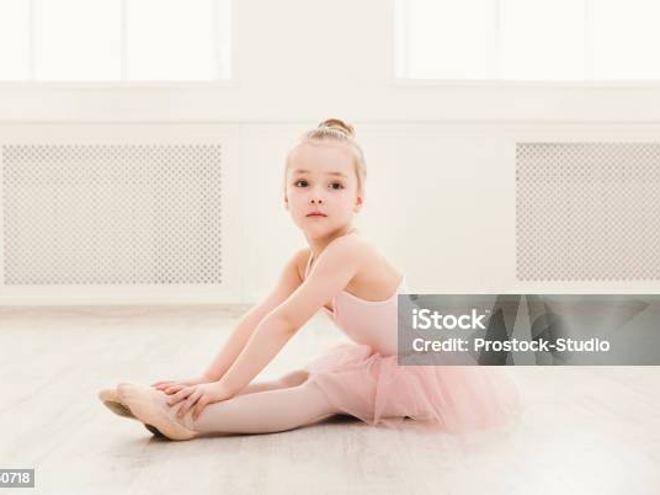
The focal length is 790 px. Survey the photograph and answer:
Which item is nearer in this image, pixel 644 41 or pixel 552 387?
pixel 552 387

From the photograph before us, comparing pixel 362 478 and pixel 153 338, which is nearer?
pixel 362 478

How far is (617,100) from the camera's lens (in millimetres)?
3201

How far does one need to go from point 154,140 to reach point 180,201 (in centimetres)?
26

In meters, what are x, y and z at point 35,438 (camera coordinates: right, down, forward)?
(-0.44, 0.28, 1.18)

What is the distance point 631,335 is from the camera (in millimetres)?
2434

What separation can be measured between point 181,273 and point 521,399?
6.51 ft

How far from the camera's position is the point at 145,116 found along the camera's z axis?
3143 mm

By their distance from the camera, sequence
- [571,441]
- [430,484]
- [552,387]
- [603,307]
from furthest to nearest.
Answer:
[603,307] → [552,387] → [571,441] → [430,484]

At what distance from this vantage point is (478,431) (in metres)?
1.21

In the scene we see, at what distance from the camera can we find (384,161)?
125 inches

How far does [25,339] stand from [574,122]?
221cm

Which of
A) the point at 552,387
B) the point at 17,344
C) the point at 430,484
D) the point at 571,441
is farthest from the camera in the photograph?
the point at 17,344

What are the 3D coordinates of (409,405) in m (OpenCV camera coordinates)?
(0.13, 0.25, 1.27)

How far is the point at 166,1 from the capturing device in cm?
324

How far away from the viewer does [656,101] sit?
3.21 m

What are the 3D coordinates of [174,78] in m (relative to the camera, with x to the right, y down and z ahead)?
(-0.64, -0.70, 3.28)

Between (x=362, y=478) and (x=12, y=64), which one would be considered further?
(x=12, y=64)

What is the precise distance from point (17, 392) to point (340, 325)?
2.13 feet

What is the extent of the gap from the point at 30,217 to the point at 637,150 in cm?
244

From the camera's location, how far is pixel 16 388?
5.12ft

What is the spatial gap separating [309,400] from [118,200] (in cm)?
212

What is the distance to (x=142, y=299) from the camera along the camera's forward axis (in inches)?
124
